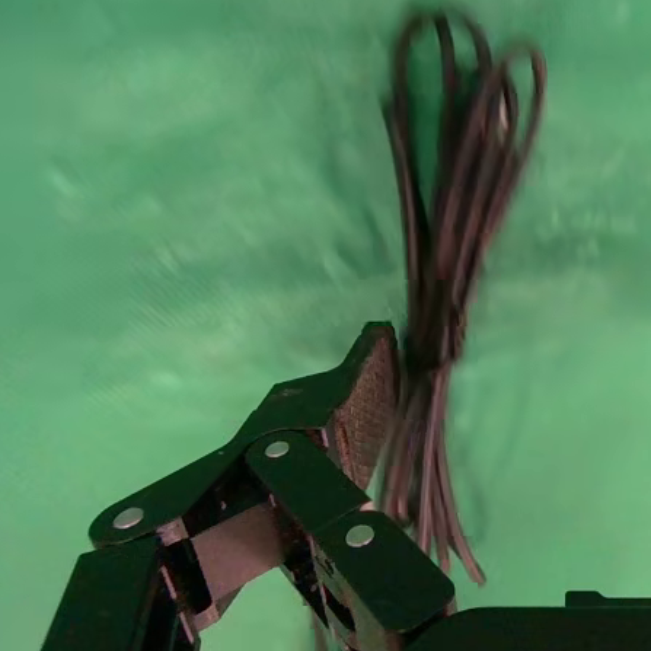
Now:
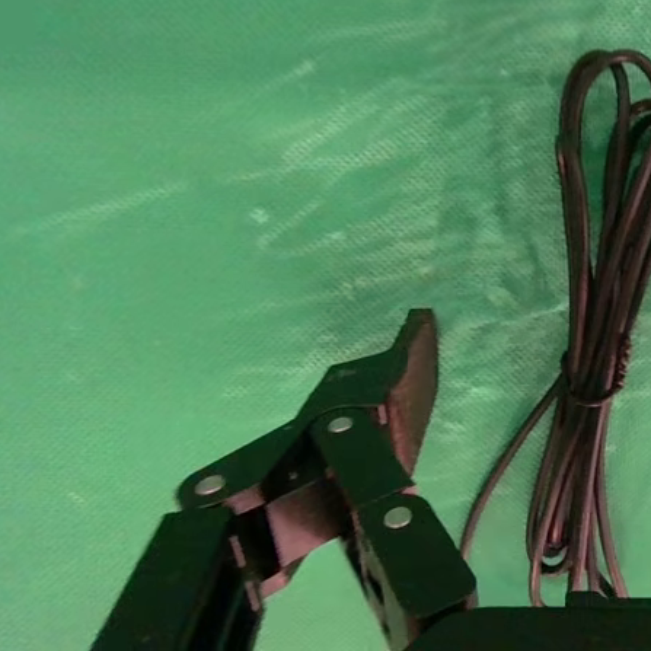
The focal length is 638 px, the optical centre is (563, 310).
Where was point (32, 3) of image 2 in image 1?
out of view
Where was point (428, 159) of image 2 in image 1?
[248, 119]
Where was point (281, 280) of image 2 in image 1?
[90, 250]
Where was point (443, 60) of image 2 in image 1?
[257, 11]
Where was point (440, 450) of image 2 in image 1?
hidden
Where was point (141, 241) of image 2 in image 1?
out of view
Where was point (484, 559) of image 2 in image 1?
hidden
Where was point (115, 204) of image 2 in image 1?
out of view
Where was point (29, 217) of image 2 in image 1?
out of view
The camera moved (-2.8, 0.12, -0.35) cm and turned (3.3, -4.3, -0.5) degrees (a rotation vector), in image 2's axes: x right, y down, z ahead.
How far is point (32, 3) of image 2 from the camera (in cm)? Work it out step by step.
In image 1: out of view, so can't triangulate
Estimated depth ≈ 13.8 cm
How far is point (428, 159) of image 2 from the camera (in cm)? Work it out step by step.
In image 1: (248, 119)
Lens distortion: small
Corrected for the turn = (248, 119) rotated by (-3.3, 4.3, 0.5) degrees = (311, 162)
Disparity in x = 311 - 428 = -117 px
Pixels from centre = 311 - 563 = -252 px
Depth = (focal length × move right - pixels from centre × move ahead) / disparity = (638 × (-2.8) - (-252) × (-0.35)) / (-117) = (-1786.4 - 88.2) / (-117) = -1874.6 / (-117) = 16.0 cm
